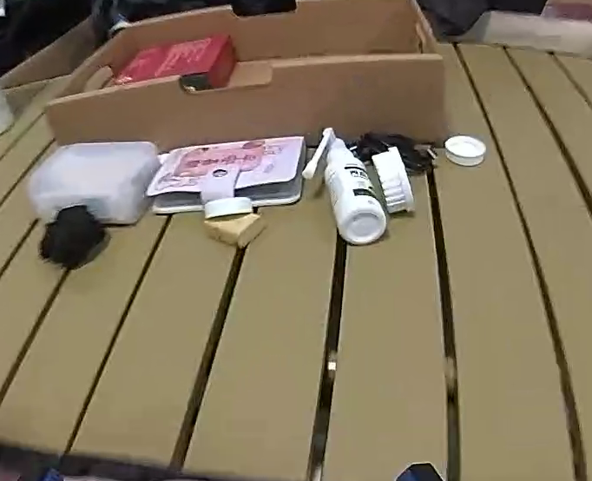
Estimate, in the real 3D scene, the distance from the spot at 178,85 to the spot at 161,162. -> My estimate is 6.5 centimetres.
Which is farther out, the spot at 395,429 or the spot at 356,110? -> That's the spot at 356,110.
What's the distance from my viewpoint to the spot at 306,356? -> Around 25.5 centimetres.
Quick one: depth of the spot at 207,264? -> 31.5 centimetres from the camera.
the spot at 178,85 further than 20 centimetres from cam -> Yep.
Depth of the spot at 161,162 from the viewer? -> The camera is 40.7 centimetres from the spot at 161,162.
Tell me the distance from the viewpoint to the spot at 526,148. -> The spot at 526,148 sits about 39.2 centimetres away.
